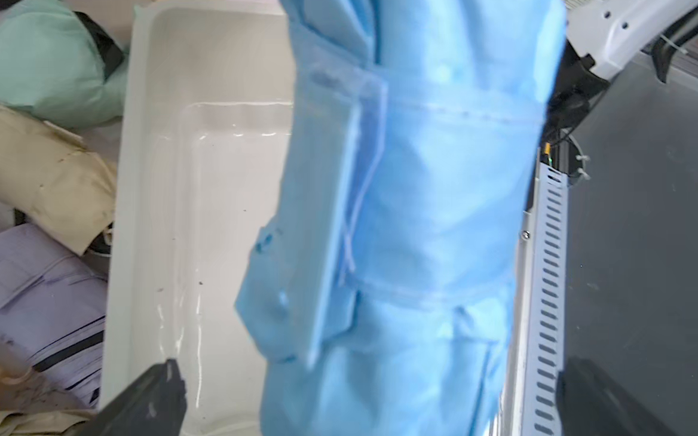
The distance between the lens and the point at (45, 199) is 31cm.
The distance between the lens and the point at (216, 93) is 40cm.
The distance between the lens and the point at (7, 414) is 27cm.
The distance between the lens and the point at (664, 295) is 46cm.
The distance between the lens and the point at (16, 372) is 32cm.
